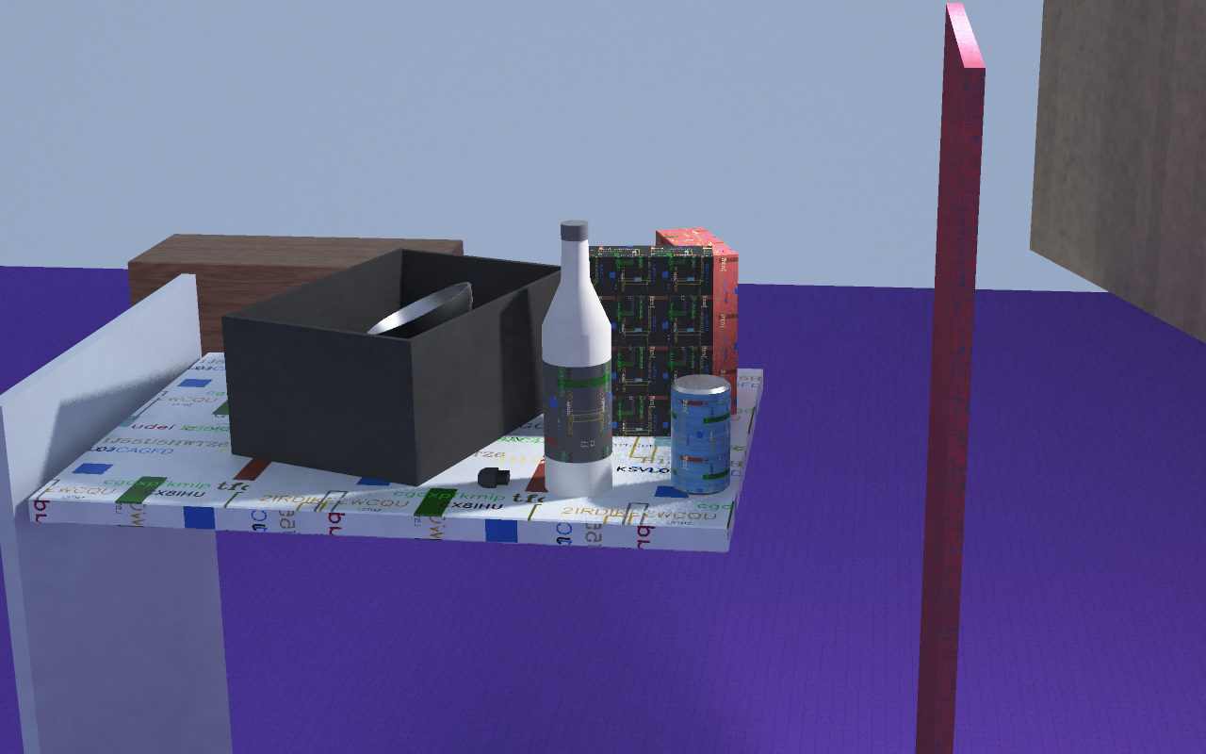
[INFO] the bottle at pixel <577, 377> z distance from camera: 6.7 feet
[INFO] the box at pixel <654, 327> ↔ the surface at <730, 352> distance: 0.5 feet
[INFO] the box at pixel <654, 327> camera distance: 7.3 feet
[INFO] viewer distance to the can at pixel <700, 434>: 6.7 feet
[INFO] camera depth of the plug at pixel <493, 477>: 6.9 feet
